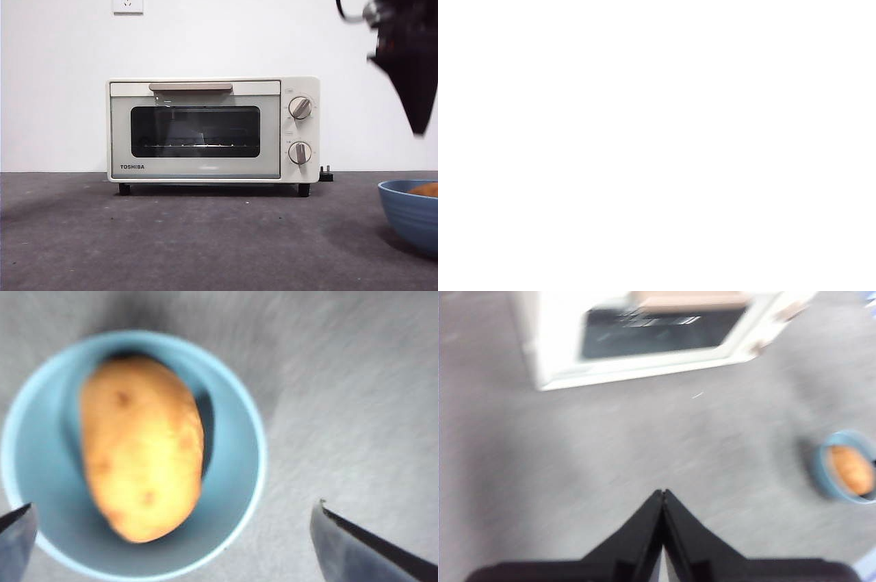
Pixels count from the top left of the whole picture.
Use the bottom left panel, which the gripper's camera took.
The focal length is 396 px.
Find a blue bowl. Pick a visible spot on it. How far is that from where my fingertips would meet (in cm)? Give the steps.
Where the fingertips would meet: at (180, 514), depth ≈ 13.4 cm
Blue bowl: at (236, 490), depth ≈ 20.8 cm
Ahead = object depth - fingertip depth = 20.8 - 13.4 = 7.4 cm
Right of the fingertips ≈ 2.9 cm
Down from the fingertips ≈ 0.2 cm
Distance = sqrt(ahead^2 + right^2 + down^2) = sqrt(7.4^2 + 2.9^2 + 0.2^2) = 8.0 cm
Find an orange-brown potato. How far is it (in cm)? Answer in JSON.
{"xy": [142, 448], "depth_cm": 18.0}
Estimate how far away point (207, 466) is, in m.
0.232
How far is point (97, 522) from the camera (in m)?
0.221
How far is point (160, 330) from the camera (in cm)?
22.4
